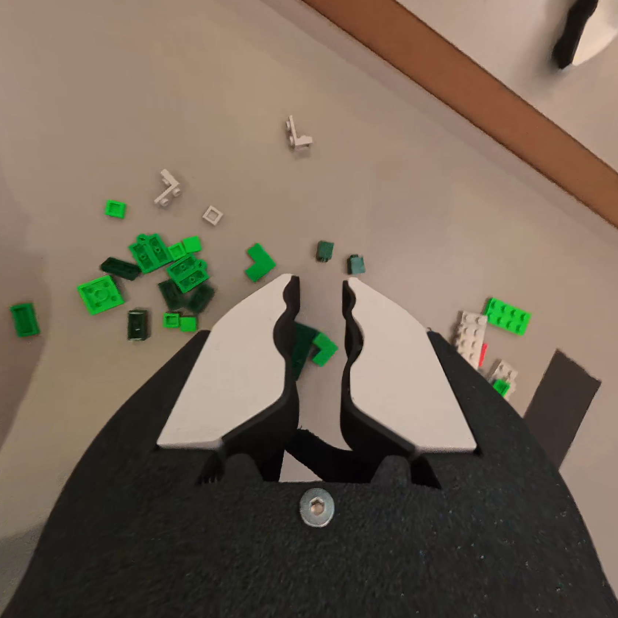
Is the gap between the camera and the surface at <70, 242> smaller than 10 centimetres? No.
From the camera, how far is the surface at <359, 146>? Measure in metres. 0.173 metres.
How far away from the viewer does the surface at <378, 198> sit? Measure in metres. 0.177 metres.
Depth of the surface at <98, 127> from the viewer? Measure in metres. 0.154 metres.
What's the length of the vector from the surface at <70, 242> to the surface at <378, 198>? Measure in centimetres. 17.0 centimetres.
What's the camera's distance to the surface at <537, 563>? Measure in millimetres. 44 millimetres.
